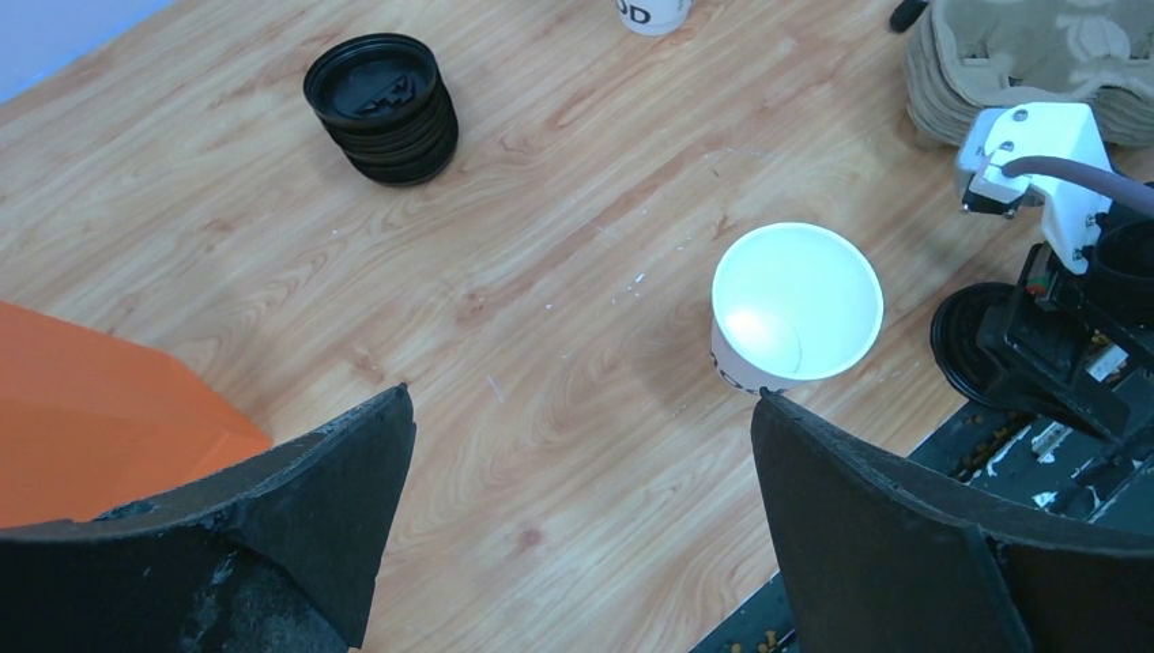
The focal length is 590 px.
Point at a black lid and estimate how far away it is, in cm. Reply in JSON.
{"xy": [370, 80], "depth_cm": 42.3}
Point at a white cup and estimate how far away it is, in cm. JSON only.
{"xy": [799, 305], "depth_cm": 38.4}
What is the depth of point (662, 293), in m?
0.432
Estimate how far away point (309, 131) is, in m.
0.493
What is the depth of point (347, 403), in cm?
42.3
